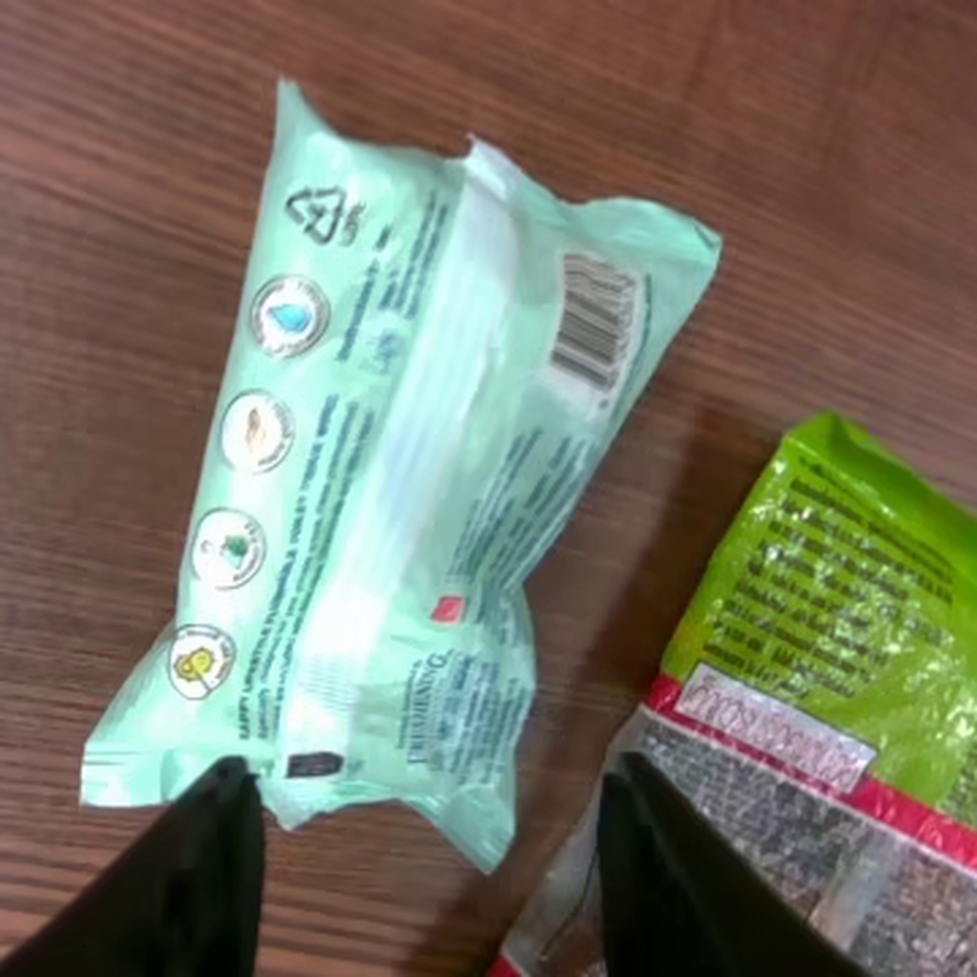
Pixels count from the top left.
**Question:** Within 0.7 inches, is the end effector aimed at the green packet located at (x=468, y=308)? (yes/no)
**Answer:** no

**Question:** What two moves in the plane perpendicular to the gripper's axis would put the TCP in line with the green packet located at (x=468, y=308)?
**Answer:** right 0.2 inches, up 1.5 inches

